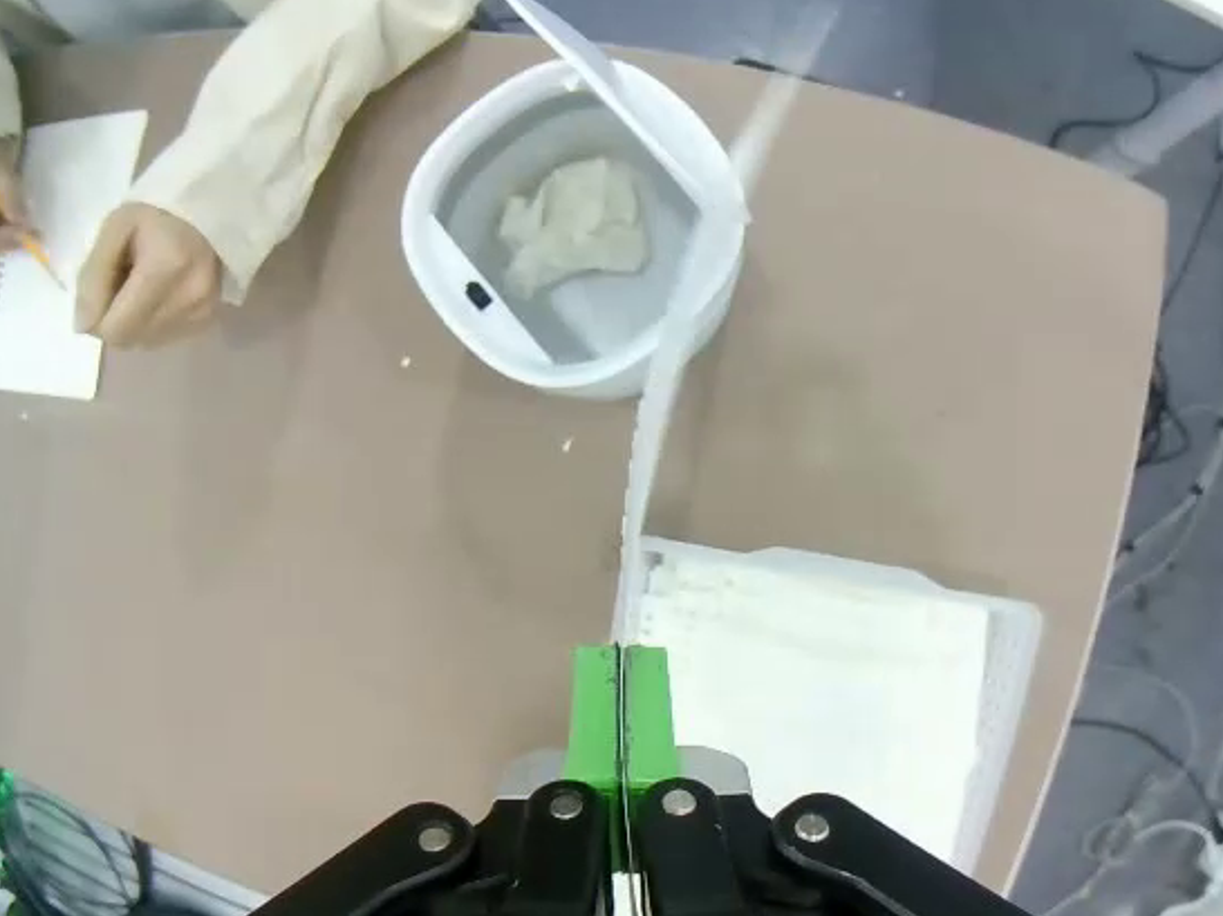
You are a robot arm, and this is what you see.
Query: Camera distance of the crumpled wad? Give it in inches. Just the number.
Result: 16.0
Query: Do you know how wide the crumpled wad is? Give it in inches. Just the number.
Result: 3.1
